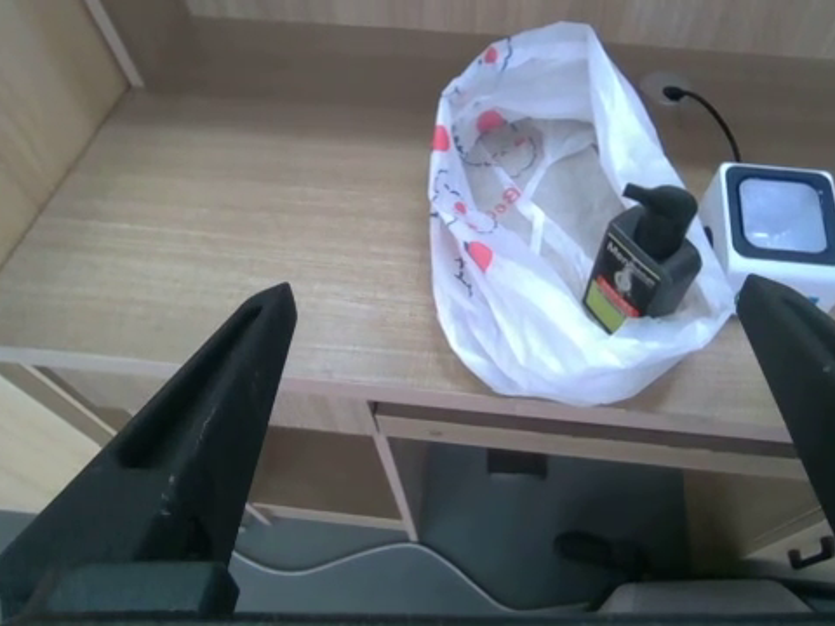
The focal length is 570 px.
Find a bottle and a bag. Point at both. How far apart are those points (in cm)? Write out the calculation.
Bottle: at (647, 259), depth: about 37.4 cm
Bag: at (543, 131), depth: about 56.0 cm
Offset in the image plane: about 15.3 cm
Depth offset = 56.0 - 37.4 = 18.6 cm
Distance = sqrt(offset in the image plane^2 + depth offset^2) = sqrt(15.3^2 + 18.6^2) = 24.1 cm
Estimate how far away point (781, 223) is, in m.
0.44
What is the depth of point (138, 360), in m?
0.43
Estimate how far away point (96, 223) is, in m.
0.50
